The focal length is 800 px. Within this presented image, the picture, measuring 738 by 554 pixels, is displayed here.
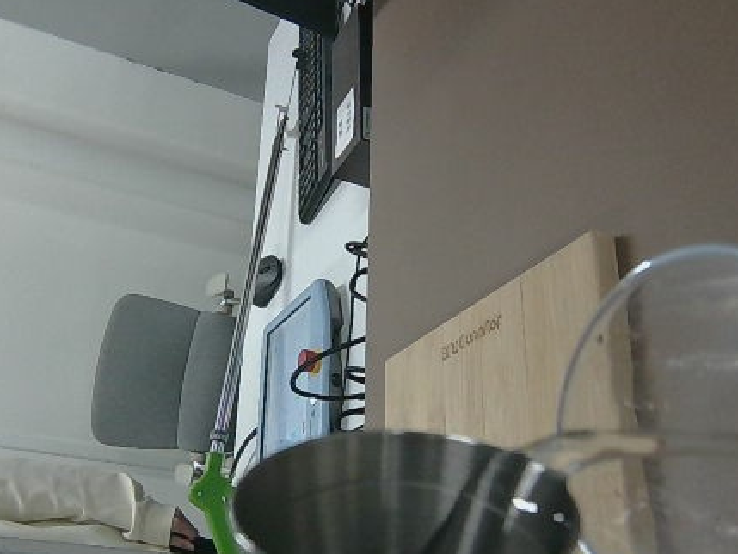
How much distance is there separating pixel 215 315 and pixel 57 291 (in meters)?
0.652

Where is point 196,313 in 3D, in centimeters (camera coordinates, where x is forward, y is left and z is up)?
(235.3, 51.2, -11.0)

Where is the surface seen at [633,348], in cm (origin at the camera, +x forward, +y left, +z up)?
(16.6, -5.4, -1.5)

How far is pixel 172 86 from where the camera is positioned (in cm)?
233.0

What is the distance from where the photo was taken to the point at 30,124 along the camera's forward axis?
2.436 m

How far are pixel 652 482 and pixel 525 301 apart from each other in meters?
0.325

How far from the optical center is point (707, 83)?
16.70 inches

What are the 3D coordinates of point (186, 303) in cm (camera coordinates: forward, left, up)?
(280.3, 64.6, -9.4)

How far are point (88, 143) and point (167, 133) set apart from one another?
0.847ft

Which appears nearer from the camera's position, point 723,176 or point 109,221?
point 723,176

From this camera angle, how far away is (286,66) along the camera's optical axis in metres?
1.558

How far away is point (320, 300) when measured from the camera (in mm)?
1039

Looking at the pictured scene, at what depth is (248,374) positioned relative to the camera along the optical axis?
4.323 ft

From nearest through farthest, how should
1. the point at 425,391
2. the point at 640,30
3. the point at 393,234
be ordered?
the point at 640,30 < the point at 425,391 < the point at 393,234

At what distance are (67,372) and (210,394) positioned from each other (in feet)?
1.943

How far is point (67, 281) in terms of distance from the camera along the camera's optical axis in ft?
8.616

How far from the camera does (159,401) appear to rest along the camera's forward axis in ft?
7.395

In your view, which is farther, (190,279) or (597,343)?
(190,279)

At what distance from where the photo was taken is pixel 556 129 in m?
0.534

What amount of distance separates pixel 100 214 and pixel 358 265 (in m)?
2.085

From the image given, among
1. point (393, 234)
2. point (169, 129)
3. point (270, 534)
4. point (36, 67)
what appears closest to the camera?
point (270, 534)

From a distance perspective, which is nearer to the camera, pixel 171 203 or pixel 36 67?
pixel 36 67

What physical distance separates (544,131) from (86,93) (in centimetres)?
208.0
